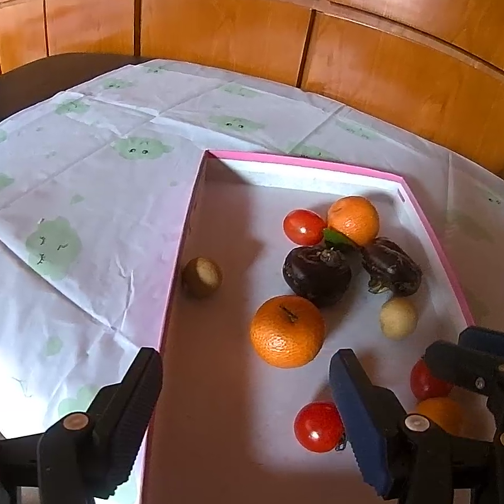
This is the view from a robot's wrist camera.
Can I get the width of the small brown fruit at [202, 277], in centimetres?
2.6 centimetres
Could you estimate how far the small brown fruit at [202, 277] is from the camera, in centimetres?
19.6 centimetres
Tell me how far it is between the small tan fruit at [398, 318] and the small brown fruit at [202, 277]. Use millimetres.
121 millimetres
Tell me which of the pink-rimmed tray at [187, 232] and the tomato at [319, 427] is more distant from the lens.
The pink-rimmed tray
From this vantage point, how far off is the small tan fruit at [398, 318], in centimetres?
19.1 centimetres
